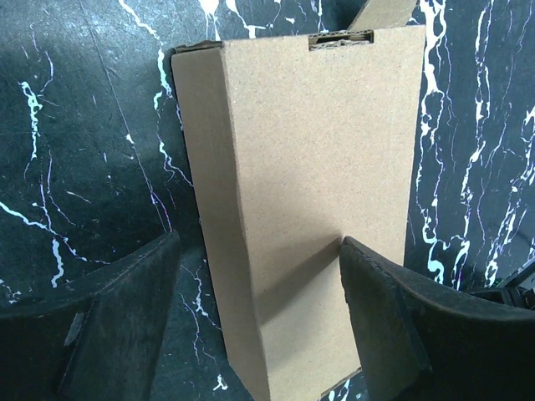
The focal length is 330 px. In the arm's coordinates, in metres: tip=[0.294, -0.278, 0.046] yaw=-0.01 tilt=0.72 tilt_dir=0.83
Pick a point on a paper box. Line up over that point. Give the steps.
Paper box: pixel (299, 123)
Where the gripper would land: (257, 244)
Gap right in the picture ~ 0.005 m
Gap up in the picture ~ 0.056 m
Picture right, in the arm's axes = (cos(yaw), sin(yaw)) = (cos(-0.01), sin(-0.01)) = (1.000, -0.010)
Picture up, in the arm's axes = (-sin(yaw), cos(yaw)) = (0.010, 1.000)
Move = gap right * picture right + gap up * picture up = 0.005 * (1.000, -0.010) + 0.056 * (0.010, 1.000) = (0.006, 0.056) m
Goal = tip + move = (0.294, -0.278) + (0.006, 0.056) = (0.300, -0.222) m
Length of the move = sqrt(0.006**2 + 0.056**2) = 0.056 m
Already lined up (within 0.02 m)? 0.056 >= 0.02, so no
